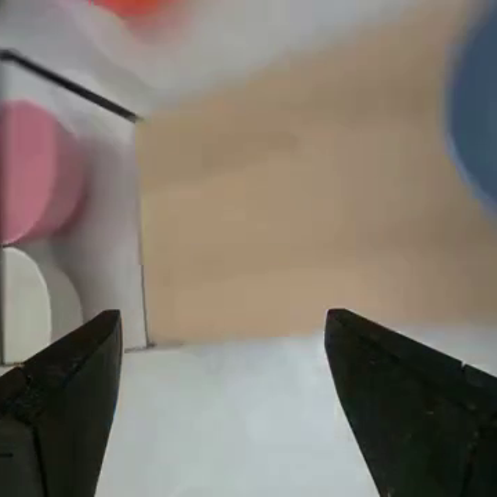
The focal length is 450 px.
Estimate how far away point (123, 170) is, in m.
0.466
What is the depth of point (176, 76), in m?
0.442
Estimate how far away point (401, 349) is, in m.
0.082
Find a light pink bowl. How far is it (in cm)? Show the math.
Position in the image: (33, 144)
Edges: (25, 101), (25, 239)
Size in pixels = 239 - 101 = 138 px
Physical size ≈ 14.5 cm
Depth = focal length * physical size / size in pixels = 450 * 14.5 / 138 = 47.3 cm
